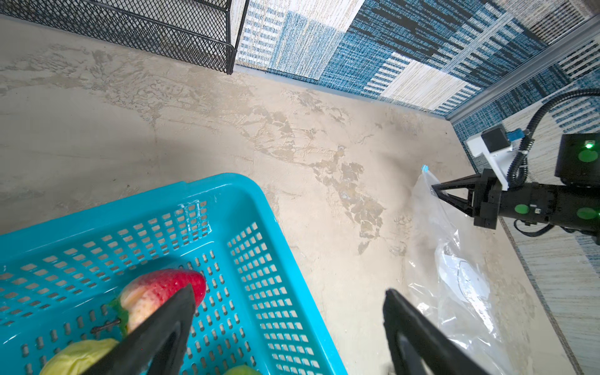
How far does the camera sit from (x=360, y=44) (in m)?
0.454

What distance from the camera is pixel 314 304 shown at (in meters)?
0.189

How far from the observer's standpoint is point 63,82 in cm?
27.2

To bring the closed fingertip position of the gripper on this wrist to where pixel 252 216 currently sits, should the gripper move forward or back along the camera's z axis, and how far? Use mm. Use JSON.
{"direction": "forward", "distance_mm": 117}

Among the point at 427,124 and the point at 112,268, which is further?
the point at 427,124

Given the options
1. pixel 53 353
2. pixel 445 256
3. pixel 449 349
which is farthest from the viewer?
pixel 445 256

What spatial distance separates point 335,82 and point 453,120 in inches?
20.10

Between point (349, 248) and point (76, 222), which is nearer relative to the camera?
point (76, 222)

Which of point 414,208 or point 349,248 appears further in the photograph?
point 414,208

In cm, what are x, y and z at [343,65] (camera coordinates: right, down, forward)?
(13.0, -25.3, 49.0)

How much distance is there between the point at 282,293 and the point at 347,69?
0.484 metres

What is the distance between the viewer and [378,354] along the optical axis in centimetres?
30.3

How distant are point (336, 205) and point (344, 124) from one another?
0.191 m

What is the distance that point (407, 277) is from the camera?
0.380m

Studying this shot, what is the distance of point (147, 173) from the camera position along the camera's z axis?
271mm

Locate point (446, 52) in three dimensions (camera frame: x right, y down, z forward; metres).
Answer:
(0.386, -0.293, 0.512)

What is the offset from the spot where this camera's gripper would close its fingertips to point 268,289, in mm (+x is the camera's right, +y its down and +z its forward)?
(-20, 56, 126)

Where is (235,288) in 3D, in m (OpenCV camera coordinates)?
(-0.065, 0.124, 0.259)

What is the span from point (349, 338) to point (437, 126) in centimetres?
64.8

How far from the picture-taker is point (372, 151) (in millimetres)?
477

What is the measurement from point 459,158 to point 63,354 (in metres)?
0.857

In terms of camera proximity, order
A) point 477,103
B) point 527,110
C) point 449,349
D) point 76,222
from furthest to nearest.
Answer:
point 477,103
point 527,110
point 76,222
point 449,349

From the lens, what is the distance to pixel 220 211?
0.747 feet

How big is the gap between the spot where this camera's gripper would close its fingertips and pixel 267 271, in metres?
0.131

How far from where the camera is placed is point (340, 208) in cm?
37.5

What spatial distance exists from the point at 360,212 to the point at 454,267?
0.250 m

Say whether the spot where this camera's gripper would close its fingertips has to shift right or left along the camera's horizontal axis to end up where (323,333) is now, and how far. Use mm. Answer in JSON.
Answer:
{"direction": "right", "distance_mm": 32}
